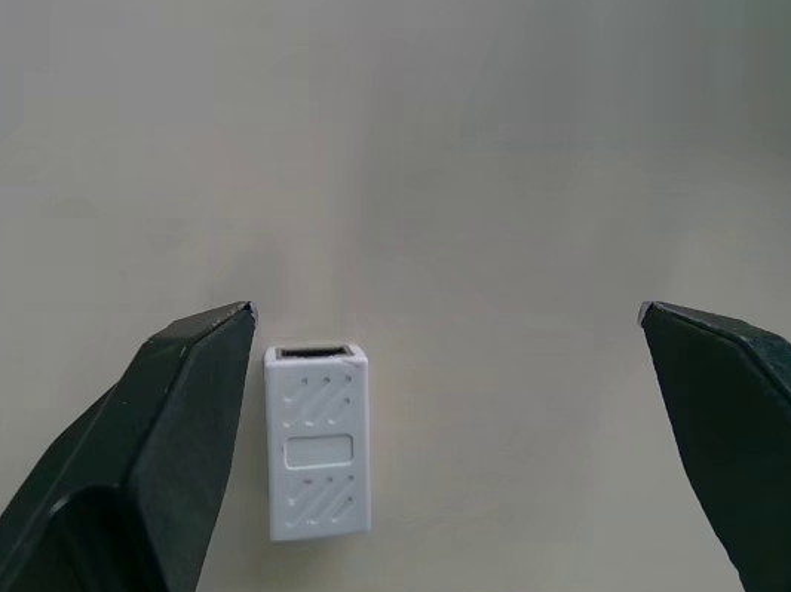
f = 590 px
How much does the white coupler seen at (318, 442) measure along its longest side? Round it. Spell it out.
Four centimetres
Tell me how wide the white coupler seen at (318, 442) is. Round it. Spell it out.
Two centimetres
